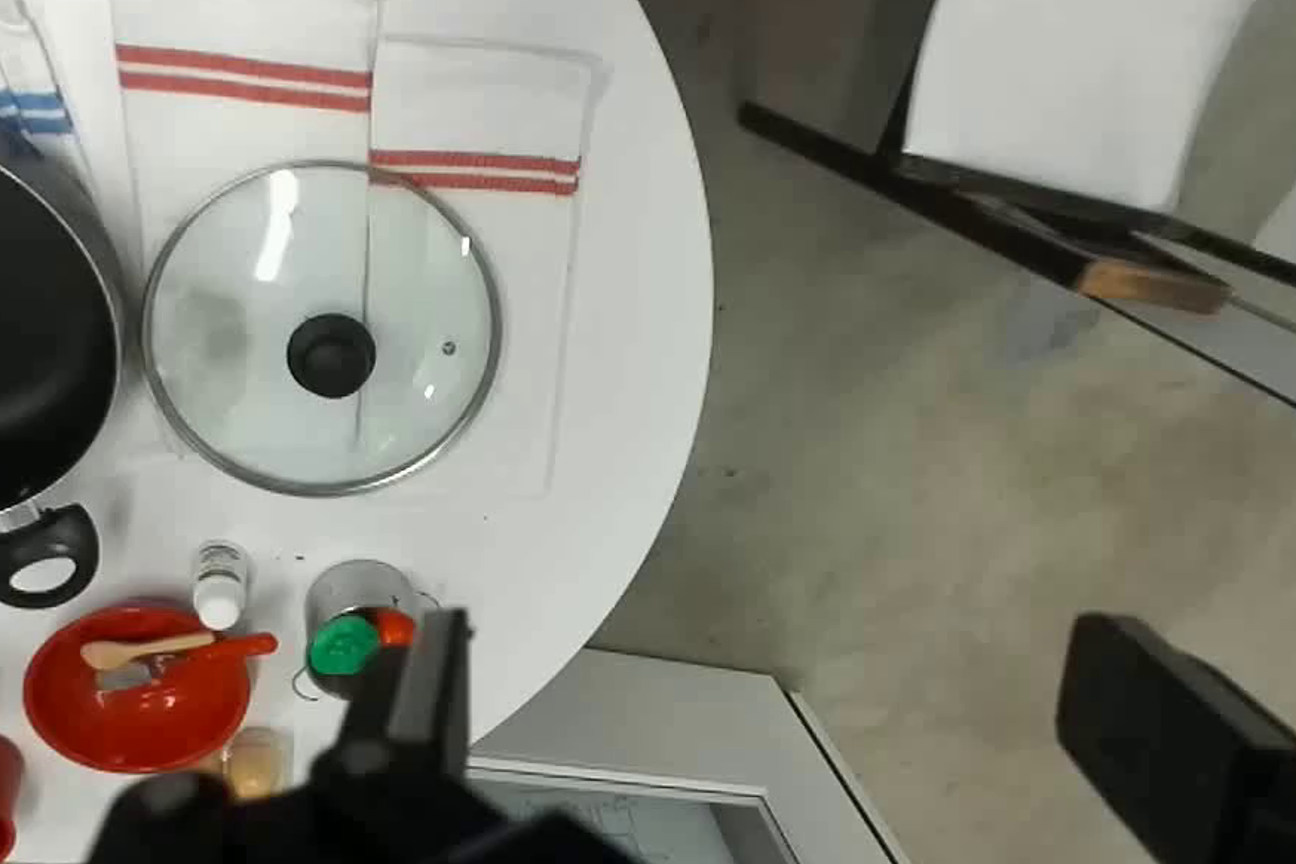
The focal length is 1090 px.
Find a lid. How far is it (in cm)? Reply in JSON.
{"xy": [321, 291], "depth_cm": 74.2}
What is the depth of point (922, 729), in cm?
208.9
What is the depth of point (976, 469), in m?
1.792
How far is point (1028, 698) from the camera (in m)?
2.111
